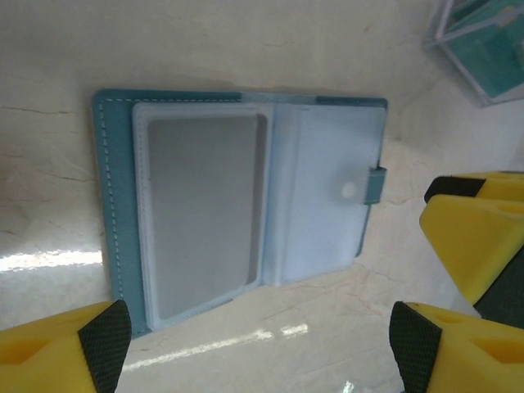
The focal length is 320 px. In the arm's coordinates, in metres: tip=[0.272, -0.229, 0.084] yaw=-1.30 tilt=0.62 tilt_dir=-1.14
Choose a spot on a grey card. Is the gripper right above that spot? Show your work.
Grey card: at (205, 221)
Spot straight below the gripper: (185, 246)
Offset right in the image ≈ 0.009 m
Offset up in the image ≈ 0.008 m
Image right, in the arm's axes = (cos(yaw), sin(yaw)) = (cos(-1.30), sin(-1.30)) = (0.267, -0.964)
Image up, in the arm's axes = (-sin(yaw), cos(yaw)) = (0.964, 0.267)
Move = offset right × image right + offset up × image up = 0.009 × (0.267, -0.964) + 0.008 × (0.964, 0.267) = (0.010, -0.007) m
Goal = tip + move = (0.272, -0.229) + (0.010, -0.007) = (0.282, -0.236) m
Length of the move = √(0.010² + (-0.007)²) = 0.012 m
Lined up (within 0.02 m)? 0.012 < 0.02, so yes
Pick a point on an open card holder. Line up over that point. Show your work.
Open card holder: at (328, 205)
Spot straight below the gripper: (185, 246)
Offset right in the image ≈ 0.081 m
Offset up in the image ≈ -0.001 m
Image right, in the arm's axes = (cos(yaw), sin(yaw)) = (cos(-1.30), sin(-1.30)) = (0.267, -0.964)
Image up, in the arm's axes = (-sin(yaw), cos(yaw)) = (0.964, 0.267)
Move = offset right × image right + offset up × image up = 0.081 × (0.267, -0.964) + (-0.001) × (0.964, 0.267) = (0.021, -0.078) m
Goal = tip + move = (0.272, -0.229) + (0.021, -0.078) = (0.293, -0.307) m
Length of the move = √(0.021² + (-0.078)²) = 0.081 m
Lined up before moving (within 0.02 m)? 0.081 ≥ 0.02, so no
